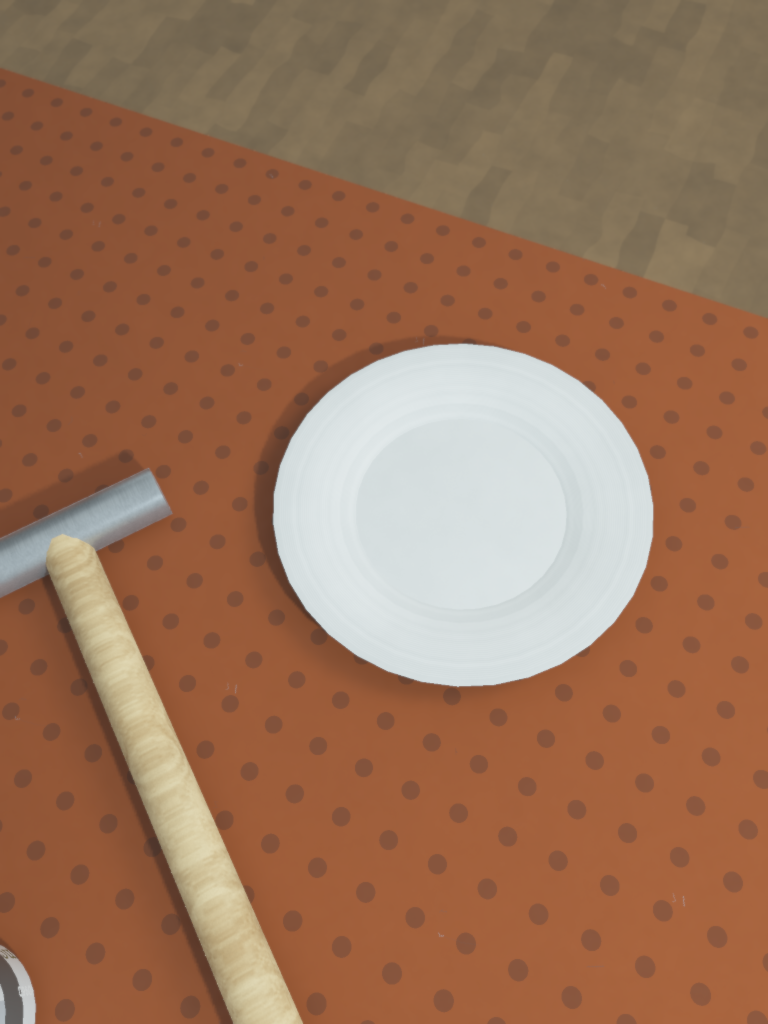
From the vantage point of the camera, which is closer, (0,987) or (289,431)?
(0,987)

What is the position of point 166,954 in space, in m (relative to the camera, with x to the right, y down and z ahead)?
(-0.094, 0.192, 0.392)

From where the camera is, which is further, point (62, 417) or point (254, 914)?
point (62, 417)

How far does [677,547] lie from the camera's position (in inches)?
18.24

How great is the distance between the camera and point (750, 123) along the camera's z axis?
5.472 ft

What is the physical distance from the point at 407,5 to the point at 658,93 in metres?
0.546

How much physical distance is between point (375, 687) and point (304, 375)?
0.186 metres

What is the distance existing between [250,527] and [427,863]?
189mm

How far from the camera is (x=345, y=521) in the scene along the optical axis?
0.470 metres

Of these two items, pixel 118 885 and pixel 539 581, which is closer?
pixel 118 885

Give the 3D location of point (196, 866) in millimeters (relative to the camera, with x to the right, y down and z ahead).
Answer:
(-79, 150, 383)

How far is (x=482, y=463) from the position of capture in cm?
48.4

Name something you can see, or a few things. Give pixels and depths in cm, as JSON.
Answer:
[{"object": "plate", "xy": [463, 515], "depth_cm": 47.1}]

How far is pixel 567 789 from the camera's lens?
41.5 cm

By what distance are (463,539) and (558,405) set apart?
0.092 m

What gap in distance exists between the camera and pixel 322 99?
1737mm

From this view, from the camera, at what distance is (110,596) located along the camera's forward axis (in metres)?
0.444

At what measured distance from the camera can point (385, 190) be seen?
163.2cm
